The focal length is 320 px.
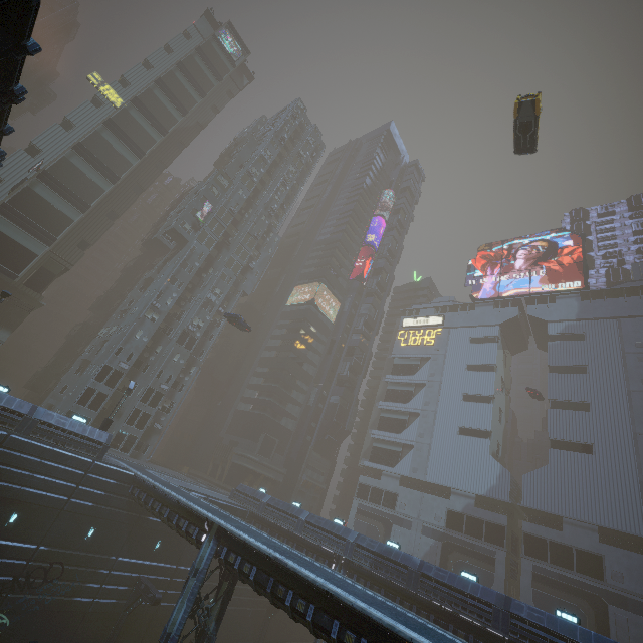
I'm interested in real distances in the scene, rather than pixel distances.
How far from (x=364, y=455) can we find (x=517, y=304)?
139ft

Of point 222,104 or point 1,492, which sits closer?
point 1,492

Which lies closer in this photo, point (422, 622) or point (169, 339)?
point (422, 622)

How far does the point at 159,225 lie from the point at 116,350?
27.0 metres

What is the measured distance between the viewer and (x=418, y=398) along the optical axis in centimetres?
6162

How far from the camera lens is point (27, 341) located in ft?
231

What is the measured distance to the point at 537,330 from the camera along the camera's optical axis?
60.9 metres

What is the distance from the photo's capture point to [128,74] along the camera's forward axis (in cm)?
4872

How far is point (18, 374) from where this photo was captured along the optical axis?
224ft

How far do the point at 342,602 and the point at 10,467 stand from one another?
23997 mm

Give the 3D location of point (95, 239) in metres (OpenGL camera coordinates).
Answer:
(-30.89, 11.21, -44.03)

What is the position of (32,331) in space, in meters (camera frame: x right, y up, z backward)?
(-64.24, -2.12, -71.50)

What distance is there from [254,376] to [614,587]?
58.6 m

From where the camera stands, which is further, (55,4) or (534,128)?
(55,4)

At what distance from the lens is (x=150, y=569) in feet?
93.6

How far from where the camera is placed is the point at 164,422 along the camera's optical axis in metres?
45.4

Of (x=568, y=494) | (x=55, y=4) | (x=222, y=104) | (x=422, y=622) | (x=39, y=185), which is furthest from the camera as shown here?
(x=55, y=4)

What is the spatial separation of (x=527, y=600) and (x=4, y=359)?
99828 millimetres

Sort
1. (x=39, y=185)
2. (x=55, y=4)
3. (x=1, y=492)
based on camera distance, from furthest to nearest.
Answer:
1. (x=55, y=4)
2. (x=39, y=185)
3. (x=1, y=492)

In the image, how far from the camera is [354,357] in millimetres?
70625

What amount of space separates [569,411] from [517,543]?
69.8 feet

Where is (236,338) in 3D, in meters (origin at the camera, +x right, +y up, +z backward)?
(-18.30, -3.57, -69.31)

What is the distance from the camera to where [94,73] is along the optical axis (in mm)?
45281
